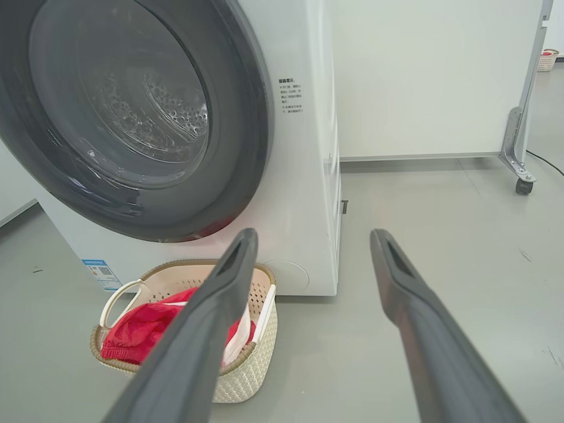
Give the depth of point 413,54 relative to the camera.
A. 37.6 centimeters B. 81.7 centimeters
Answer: B.
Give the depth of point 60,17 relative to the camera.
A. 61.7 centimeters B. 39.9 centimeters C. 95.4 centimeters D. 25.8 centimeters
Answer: B.
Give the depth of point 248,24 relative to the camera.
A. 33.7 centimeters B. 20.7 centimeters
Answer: A.
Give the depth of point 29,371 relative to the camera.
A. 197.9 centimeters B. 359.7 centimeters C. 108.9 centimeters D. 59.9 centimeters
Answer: D.
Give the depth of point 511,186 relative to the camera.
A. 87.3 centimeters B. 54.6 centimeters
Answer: A.
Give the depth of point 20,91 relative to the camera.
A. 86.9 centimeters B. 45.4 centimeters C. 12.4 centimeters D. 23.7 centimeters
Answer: B.
